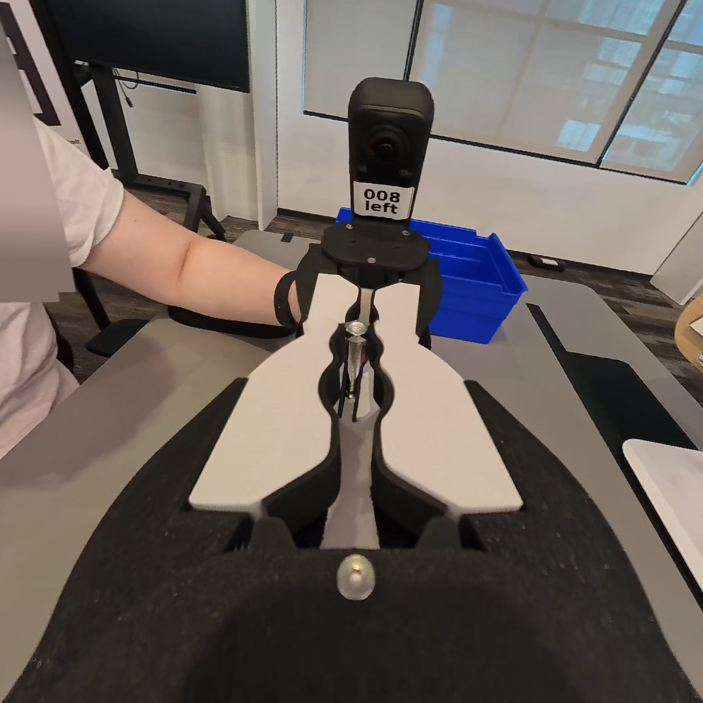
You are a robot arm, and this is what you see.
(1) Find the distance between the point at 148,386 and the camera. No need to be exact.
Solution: 0.36 m
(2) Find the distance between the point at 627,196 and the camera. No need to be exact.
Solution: 2.48 m
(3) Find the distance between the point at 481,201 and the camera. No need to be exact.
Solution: 2.61 m
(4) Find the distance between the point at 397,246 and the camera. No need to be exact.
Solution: 0.22 m
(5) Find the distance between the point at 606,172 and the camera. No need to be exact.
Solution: 2.40 m
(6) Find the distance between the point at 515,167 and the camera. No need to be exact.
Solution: 2.45 m
